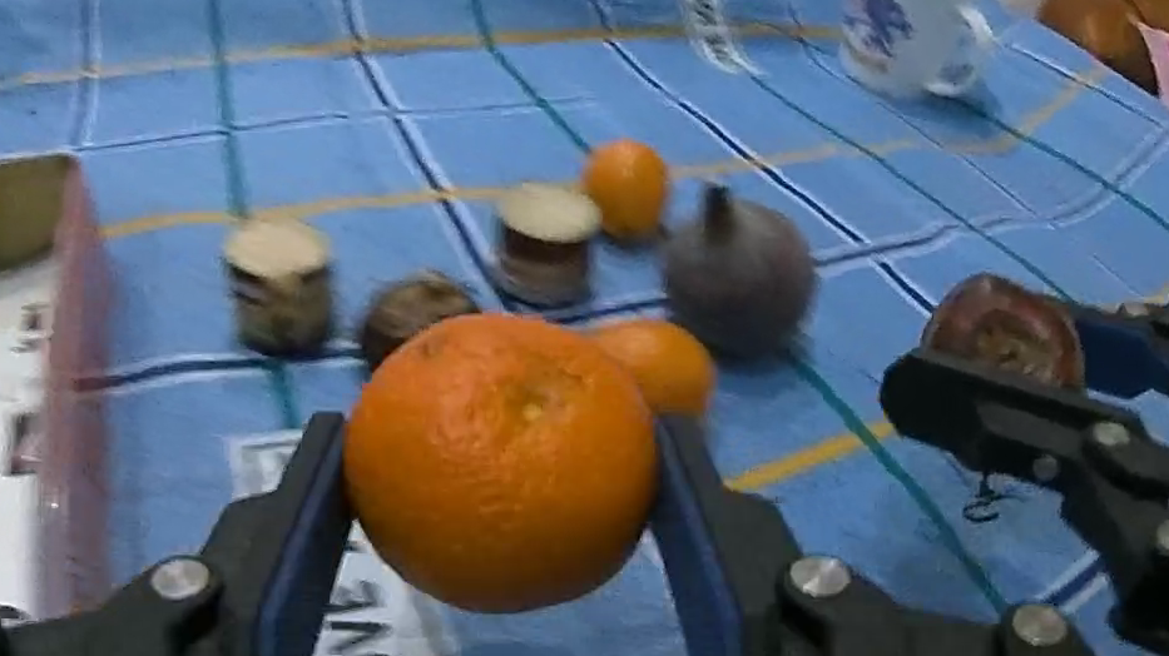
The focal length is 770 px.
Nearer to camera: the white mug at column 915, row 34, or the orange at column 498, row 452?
orange
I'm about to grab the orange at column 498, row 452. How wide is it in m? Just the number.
0.044
